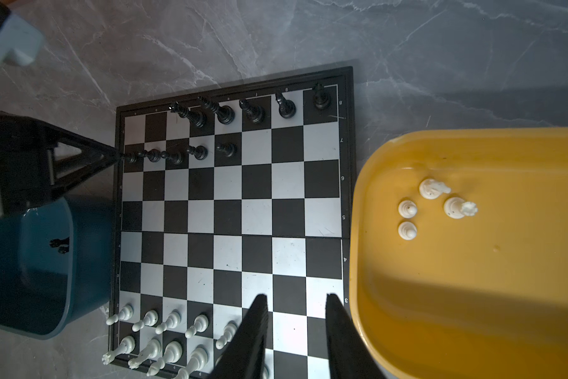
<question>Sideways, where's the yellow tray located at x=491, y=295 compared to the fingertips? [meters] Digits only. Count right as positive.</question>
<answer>+0.172</answer>
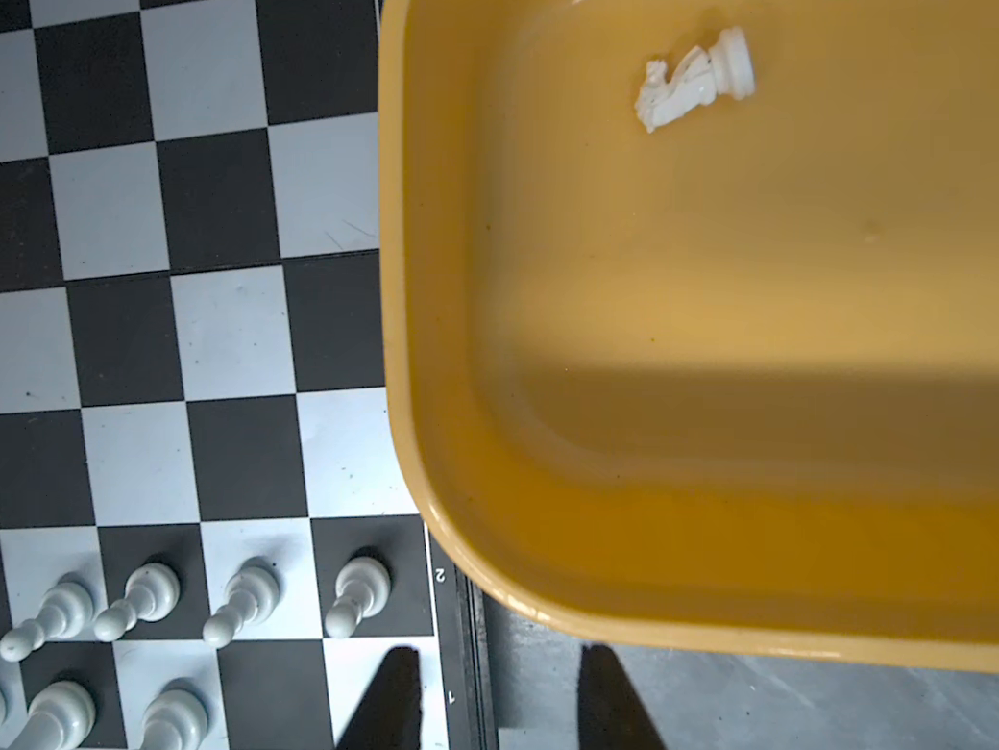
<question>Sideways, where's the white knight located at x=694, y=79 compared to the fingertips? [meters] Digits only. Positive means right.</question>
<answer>+0.056</answer>
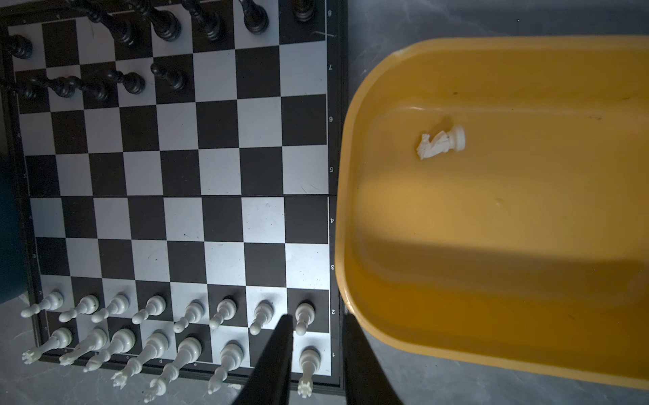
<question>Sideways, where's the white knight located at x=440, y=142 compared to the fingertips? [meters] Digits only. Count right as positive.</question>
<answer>+0.094</answer>
